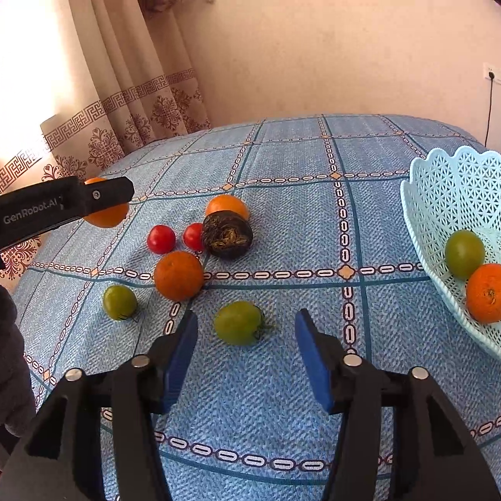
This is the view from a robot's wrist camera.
In a left-right mirrored copy of the photo, which side of the green tomato seen at (239, 320) is the green fruit seen at (118, 298) on, right or left?
=> right
Shifting the green fruit seen at (118, 298) which way, left or right in the camera view, would widen the horizontal gap between it and the green tomato seen at (239, 320)?
=> left
If this photo were turned upside down, which would then appear higher in it: the green tomato seen at (239, 320) or the orange seen at (108, 218)?
=> the green tomato
